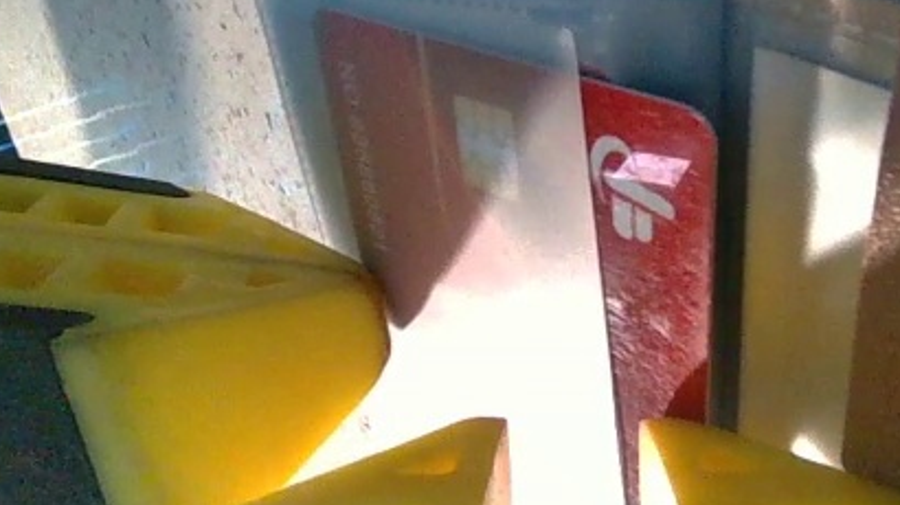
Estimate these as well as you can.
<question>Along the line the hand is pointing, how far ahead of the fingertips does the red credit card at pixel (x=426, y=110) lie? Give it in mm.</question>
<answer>~20 mm</answer>
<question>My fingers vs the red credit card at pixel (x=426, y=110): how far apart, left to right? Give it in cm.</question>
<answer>left 1.7 cm</answer>
